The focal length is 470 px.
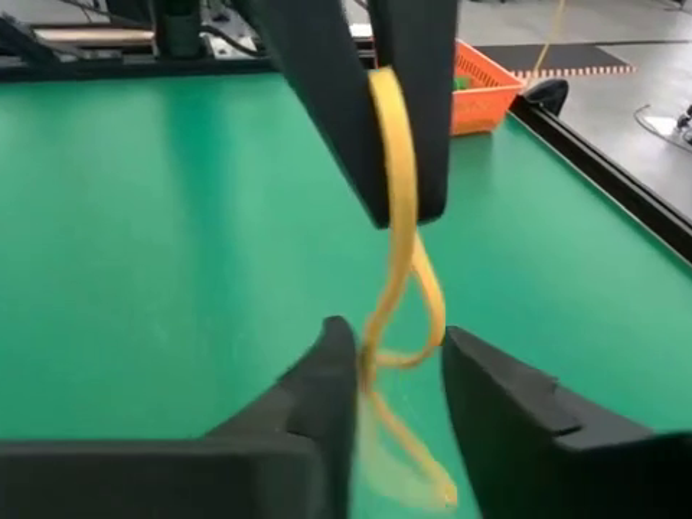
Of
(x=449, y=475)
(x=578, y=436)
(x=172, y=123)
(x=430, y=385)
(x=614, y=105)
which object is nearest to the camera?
(x=578, y=436)

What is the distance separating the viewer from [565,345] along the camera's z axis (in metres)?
0.303

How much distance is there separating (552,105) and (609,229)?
22.0 centimetres

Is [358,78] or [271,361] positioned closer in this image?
[358,78]

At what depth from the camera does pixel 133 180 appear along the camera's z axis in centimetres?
38.8

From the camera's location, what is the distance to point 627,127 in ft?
8.349

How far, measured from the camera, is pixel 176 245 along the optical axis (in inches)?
13.27

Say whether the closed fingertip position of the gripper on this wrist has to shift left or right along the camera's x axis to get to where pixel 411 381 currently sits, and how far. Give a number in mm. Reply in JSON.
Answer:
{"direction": "right", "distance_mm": 25}

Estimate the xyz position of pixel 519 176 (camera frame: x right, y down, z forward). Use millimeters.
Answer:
(171, -81, 453)

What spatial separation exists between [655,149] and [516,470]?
2881mm

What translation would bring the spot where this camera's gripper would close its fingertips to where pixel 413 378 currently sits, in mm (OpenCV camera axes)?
(26, 51, 166)

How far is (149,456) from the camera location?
3.4cm

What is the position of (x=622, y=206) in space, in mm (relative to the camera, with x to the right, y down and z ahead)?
(261, -50, 431)

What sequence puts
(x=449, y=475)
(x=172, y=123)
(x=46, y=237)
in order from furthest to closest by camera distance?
(x=172, y=123) > (x=46, y=237) > (x=449, y=475)

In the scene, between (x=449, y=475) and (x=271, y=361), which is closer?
(x=449, y=475)

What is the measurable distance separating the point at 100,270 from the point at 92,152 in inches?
5.95

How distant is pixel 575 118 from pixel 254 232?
2696 millimetres

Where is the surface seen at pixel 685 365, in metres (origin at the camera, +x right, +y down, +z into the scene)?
(0.225, 0.070, 0.300)

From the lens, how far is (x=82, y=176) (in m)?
0.385

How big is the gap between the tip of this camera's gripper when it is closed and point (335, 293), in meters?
0.211

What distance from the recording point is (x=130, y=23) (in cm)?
58.6

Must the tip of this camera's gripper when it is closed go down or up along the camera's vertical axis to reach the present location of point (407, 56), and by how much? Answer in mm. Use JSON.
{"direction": "up", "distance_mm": 47}

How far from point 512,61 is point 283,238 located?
312.3 cm

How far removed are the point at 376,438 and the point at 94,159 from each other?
334 mm

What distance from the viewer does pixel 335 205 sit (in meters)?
0.391

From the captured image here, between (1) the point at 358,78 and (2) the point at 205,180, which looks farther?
(2) the point at 205,180

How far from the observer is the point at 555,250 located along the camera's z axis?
1.234 ft
